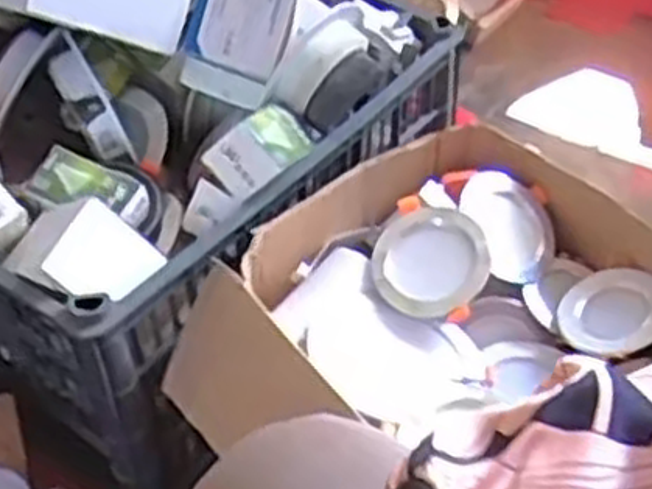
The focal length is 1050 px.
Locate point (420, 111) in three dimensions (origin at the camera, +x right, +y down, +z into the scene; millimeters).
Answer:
(98, -137, 1079)

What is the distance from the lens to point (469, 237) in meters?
0.875

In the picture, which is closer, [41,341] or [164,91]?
[41,341]

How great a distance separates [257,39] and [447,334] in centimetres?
30.9

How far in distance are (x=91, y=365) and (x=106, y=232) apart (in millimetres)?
101

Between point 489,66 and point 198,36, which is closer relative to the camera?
point 198,36

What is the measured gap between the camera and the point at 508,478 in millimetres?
318

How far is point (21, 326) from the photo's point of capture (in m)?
0.889

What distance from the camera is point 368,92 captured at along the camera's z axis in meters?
0.962

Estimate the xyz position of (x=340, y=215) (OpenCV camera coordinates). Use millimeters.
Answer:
(13, -25, 913)

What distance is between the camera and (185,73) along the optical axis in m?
0.982

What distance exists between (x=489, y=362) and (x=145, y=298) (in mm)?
279

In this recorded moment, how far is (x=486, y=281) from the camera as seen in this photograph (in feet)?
2.799

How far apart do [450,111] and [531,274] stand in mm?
267

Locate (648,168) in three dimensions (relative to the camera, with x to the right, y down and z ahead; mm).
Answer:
(414, -98, 1322)

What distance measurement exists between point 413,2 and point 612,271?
70.1 centimetres

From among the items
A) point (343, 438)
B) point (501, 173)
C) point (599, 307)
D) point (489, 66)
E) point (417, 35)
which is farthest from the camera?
point (489, 66)

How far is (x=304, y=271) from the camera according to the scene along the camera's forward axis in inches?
35.43

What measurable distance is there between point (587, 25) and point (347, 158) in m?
0.722

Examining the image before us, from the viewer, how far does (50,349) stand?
888 mm

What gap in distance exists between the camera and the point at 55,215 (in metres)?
0.860

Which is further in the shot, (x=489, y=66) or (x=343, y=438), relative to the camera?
(x=489, y=66)

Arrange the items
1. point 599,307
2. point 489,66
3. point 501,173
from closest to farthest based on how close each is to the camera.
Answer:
1. point 599,307
2. point 501,173
3. point 489,66
